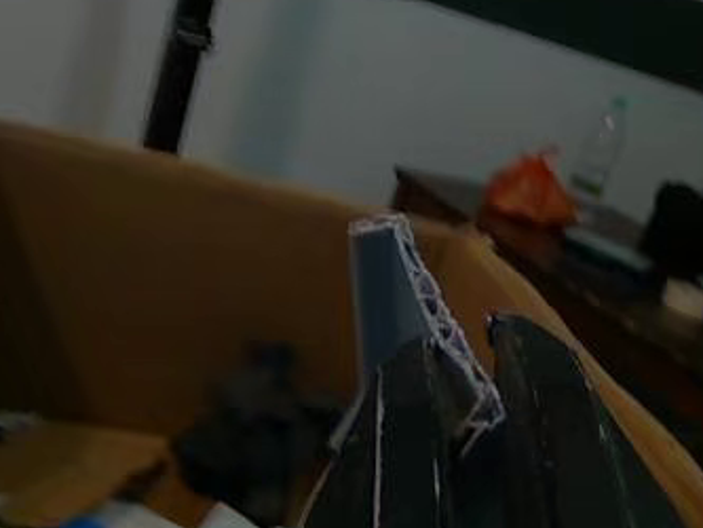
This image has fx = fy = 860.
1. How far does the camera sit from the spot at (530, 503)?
74 mm
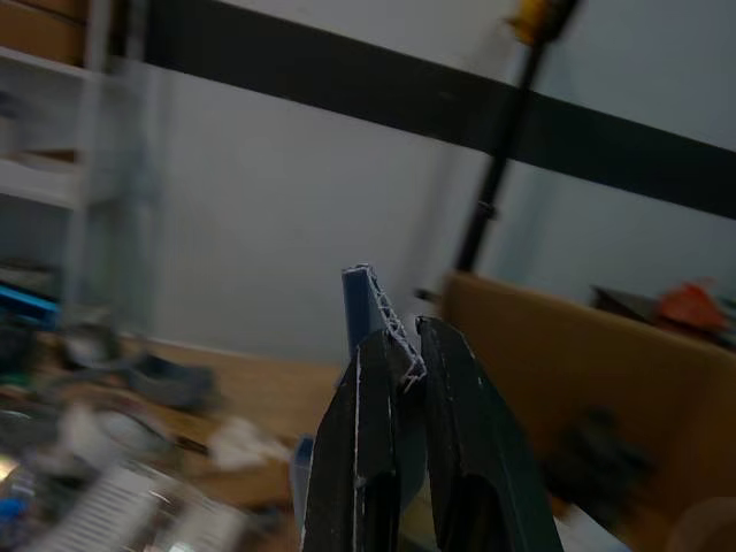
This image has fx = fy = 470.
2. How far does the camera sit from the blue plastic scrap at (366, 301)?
121 mm
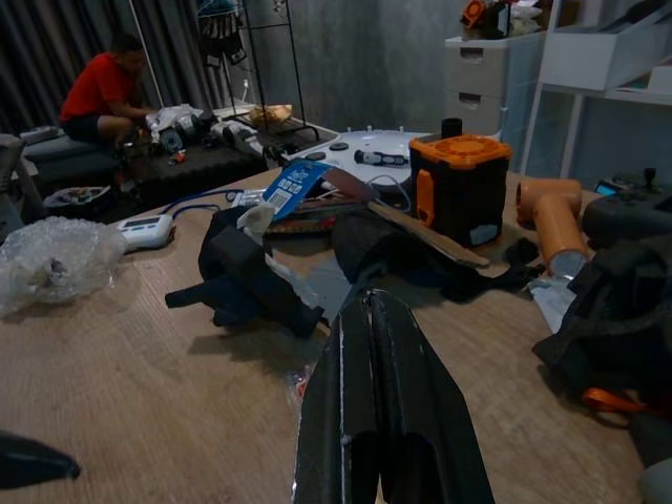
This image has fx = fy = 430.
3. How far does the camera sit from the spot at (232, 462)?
241 mm
